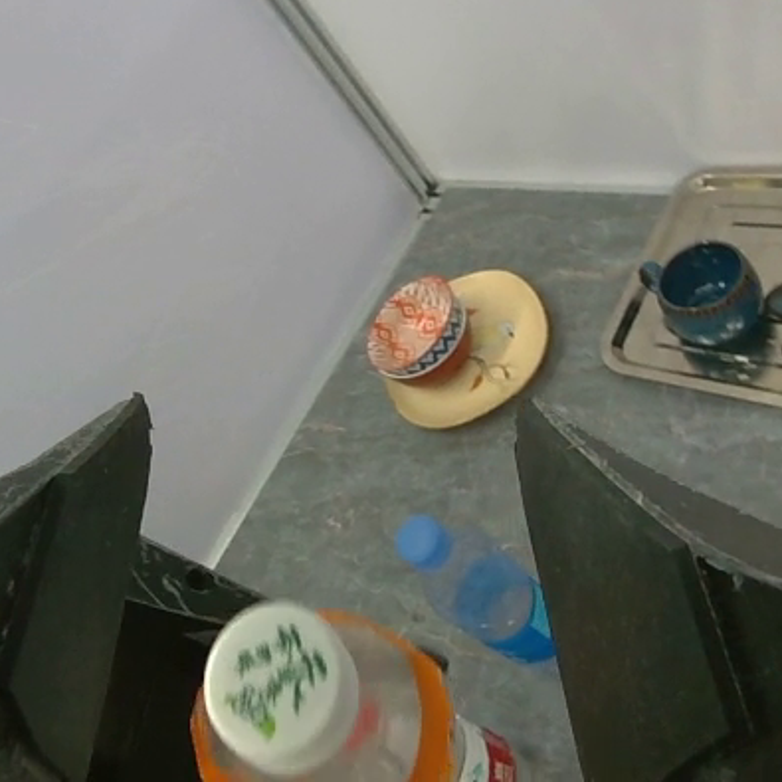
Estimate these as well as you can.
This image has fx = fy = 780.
(1) Nudge the blue cap seen at (422,543) a little leftward in the picture: are the white cap seen at (282,682) and the blue cap seen at (422,543) then further apart or closer together?
Solution: Closer together.
(2) At a constant speed, which of the blue cap seen at (422,543) or the white cap seen at (282,682) would the camera reach later if heading straight for it?
Solution: The blue cap.
(3) In a depth map where nearer surfaces are rendered brighter, which of the blue cap seen at (422,543) or the white cap seen at (282,682) would appear brighter?
Solution: The white cap.
